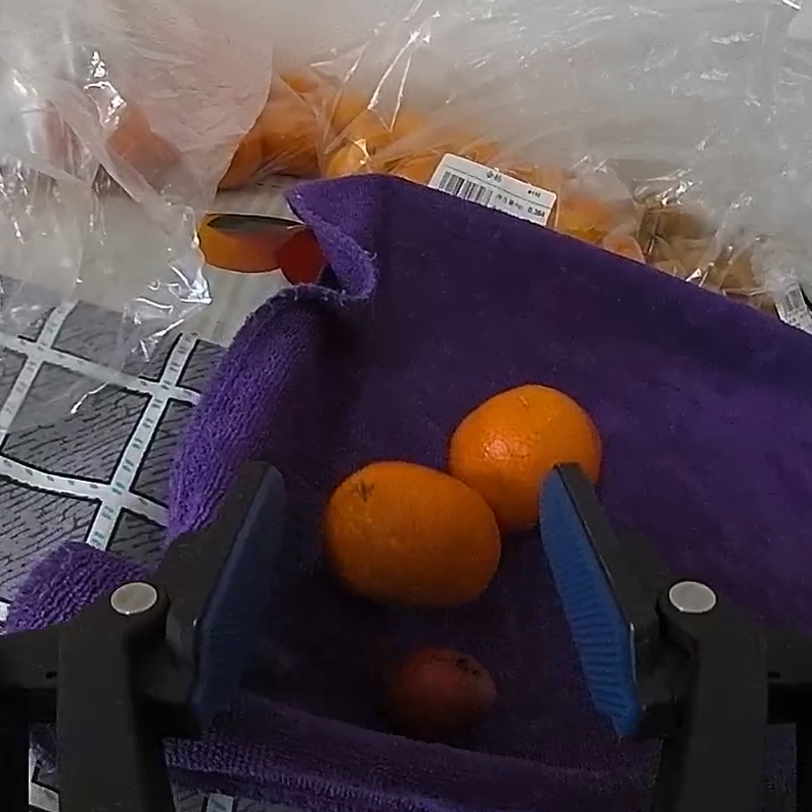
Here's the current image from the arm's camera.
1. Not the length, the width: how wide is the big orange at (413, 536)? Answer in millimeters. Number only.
40
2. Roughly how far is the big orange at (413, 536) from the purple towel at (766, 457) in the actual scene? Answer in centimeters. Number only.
17.9
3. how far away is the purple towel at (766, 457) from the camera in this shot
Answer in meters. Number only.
0.227
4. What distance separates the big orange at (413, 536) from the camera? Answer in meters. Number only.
0.126
